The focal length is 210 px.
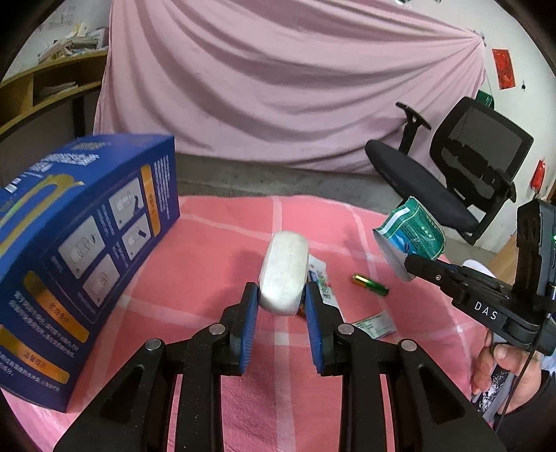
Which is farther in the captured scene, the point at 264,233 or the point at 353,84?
the point at 353,84

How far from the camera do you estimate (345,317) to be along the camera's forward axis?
0.157m

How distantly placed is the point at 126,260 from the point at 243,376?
9.8 cm

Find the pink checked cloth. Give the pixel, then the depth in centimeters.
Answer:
(209,250), 16.6 centimeters

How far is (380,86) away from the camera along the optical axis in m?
0.708

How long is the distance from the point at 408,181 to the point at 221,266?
1.977ft

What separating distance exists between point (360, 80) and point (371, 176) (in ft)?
1.801

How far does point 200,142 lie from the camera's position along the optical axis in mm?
805

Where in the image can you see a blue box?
(80, 250)

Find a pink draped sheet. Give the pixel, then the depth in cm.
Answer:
(278, 87), 70.8 cm

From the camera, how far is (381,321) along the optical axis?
6.27 inches

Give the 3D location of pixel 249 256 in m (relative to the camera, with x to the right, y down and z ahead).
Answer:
(-0.025, 0.018, 0.176)

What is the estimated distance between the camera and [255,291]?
4.29 inches

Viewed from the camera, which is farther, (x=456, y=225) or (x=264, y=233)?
(x=456, y=225)

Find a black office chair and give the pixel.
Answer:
[462, 174]

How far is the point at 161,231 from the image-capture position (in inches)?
5.73

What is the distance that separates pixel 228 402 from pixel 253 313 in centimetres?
5.6

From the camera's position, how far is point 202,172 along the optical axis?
1017 millimetres

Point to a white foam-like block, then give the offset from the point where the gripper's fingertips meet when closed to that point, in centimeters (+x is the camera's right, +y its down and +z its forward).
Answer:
(285, 275), offset (0.4, -1.2, -1.1)

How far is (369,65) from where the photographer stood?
634 millimetres

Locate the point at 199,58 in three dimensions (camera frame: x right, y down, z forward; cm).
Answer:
(-30.6, -67.3, 56.7)

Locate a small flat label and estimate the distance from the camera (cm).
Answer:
[375,324], 15.4 cm

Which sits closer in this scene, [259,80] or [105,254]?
[105,254]
